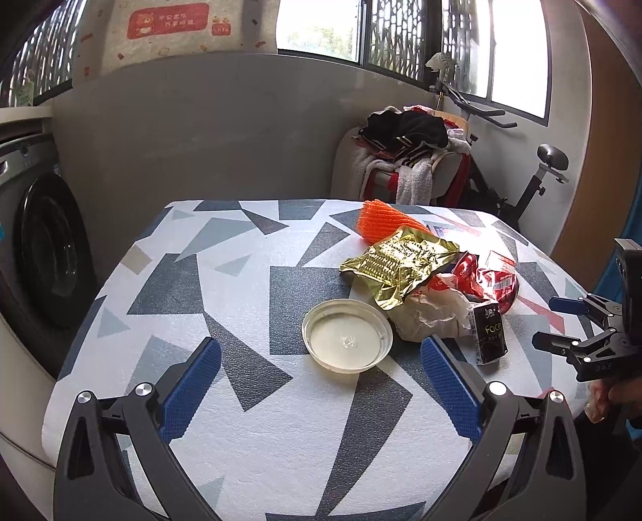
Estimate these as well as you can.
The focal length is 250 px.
<question>Between the surface at [219, 99] and the surface at [243, 186], how far is it? Roughly is fine.</question>
<answer>44 cm</answer>
<question>How far into the scene is the surface at [481, 343], counting from the camera? Roughly is fine.</question>
<answer>22 cm</answer>
<question>Depth estimate for the surface at [505, 366], please. Roughly is fine.</question>
<answer>21 cm</answer>
<question>depth of the surface at [243, 186]
Roughly is fine.</question>
<answer>109 cm</answer>
<question>dist the surface at [335, 254] to the surface at [139, 215]? Roughly is fine.</question>
<answer>96 cm</answer>
<question>How far off is the surface at [219, 99] from whoever took this picture? Roughly is fine.</question>
<answer>82 cm</answer>
